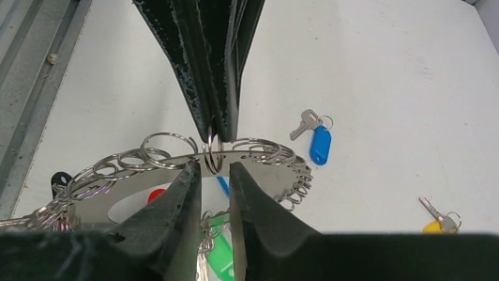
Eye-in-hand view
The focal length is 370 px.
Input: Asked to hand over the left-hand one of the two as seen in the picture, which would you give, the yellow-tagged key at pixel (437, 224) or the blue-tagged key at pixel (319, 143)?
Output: the blue-tagged key
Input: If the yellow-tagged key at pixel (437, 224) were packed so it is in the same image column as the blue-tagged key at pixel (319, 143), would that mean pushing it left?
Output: yes
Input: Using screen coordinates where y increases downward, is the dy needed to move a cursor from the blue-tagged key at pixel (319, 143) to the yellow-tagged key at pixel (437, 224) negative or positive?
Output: positive
